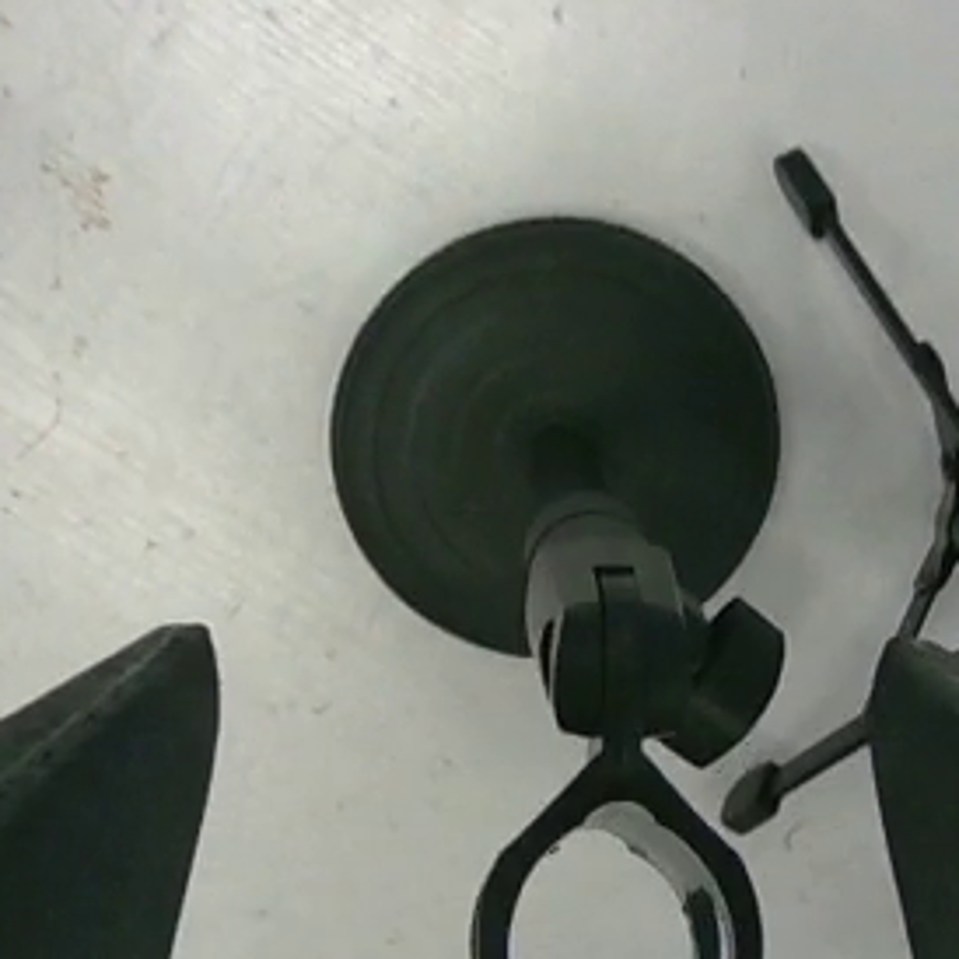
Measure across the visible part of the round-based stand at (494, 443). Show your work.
True size: about 11.3 cm
Opposite edges: (341, 491), (763, 361)
Apparent size = sqrt((763 - 341)^2 + (491 - 361)^2) = 442 px
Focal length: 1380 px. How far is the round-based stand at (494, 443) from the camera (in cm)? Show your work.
Distance from the camera = focal length * true size / apparent size = 1380 * 11.3 / 442 = 35.3 cm
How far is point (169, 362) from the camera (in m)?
0.358
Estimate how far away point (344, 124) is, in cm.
34.7
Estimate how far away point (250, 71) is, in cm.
34.4
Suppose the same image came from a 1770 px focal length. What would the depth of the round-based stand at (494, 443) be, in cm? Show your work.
Distance from the camera = focal length * true size / apparent size = 1770 * 11.3 / 442 = 45.3 cm
